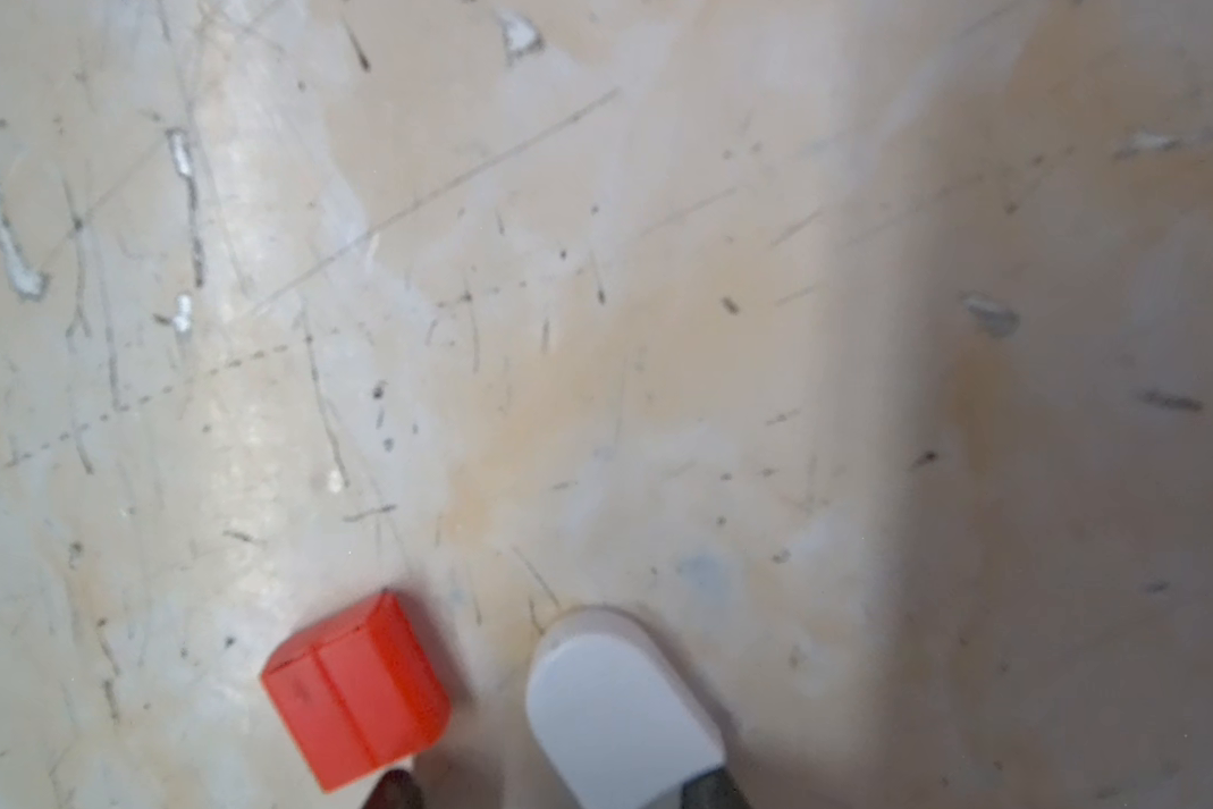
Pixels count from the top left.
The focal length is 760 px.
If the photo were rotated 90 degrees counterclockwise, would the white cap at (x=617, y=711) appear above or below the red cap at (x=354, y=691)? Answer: above
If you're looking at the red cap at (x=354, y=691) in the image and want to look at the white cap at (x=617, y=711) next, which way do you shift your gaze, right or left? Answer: right
